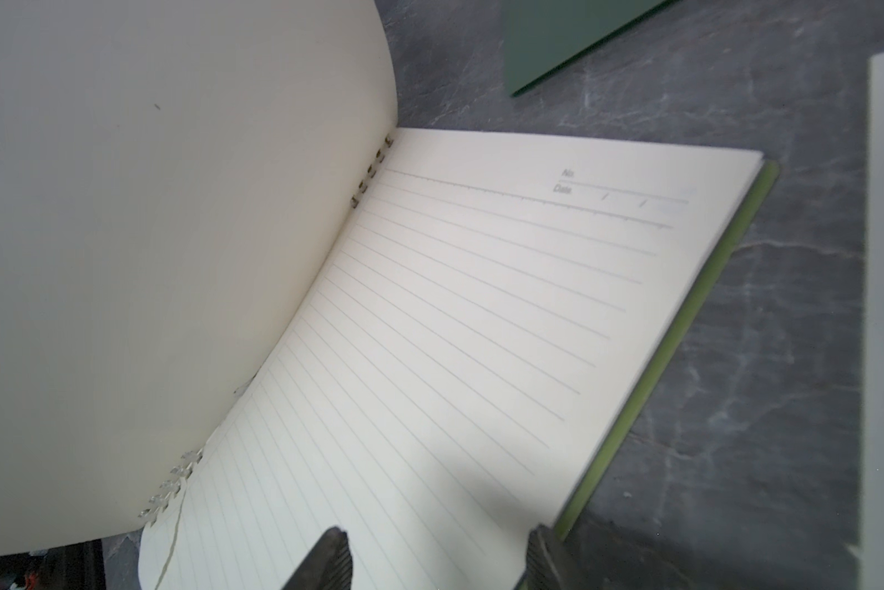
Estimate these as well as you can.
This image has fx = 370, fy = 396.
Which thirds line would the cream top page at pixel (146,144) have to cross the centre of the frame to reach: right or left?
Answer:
Right
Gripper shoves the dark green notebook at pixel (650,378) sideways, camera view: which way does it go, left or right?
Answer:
Right
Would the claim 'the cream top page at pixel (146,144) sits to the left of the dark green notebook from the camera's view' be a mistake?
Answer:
No
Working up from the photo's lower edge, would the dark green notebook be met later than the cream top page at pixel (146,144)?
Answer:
No
